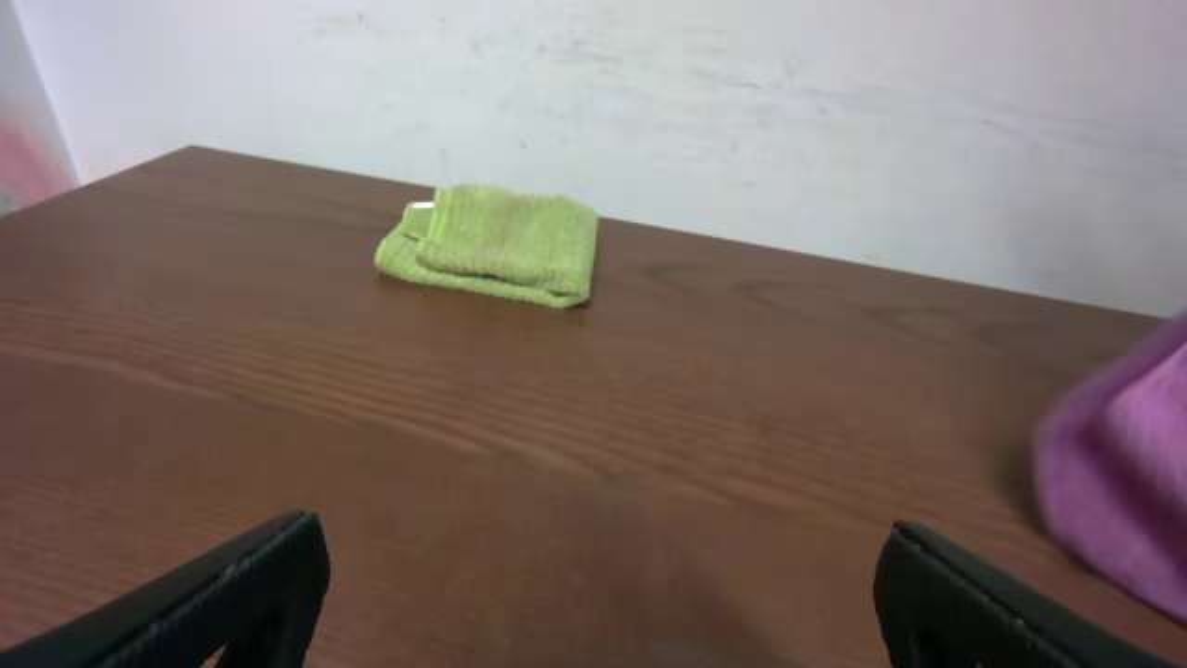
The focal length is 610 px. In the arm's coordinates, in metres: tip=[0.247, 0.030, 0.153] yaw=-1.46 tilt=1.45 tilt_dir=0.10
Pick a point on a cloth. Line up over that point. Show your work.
Cloth: at (501, 242)
Spot straight below the gripper: below the image
Offset right in the image ≈ -0.064 m
Offset up in the image ≈ 0.381 m
Image right, in the arm's axes = (cos(yaw), sin(yaw)) = (cos(-1.46), sin(-1.46)) = (0.111, -0.994)
Image up, in the arm's axes = (-sin(yaw), cos(yaw)) = (0.994, 0.111)
Move = offset right × image right + offset up × image up = -0.064 × (0.111, -0.994) + 0.381 × (0.994, 0.111) = (0.372, 0.106) m
Target = tip + move = (0.247, 0.030) + (0.372, 0.106) = (0.619, 0.136) m
Length of the move = √(0.372² + 0.106²) = 0.387 m
Lined up before moving (within 0.02 m)? 0.387 ≥ 0.02, so no
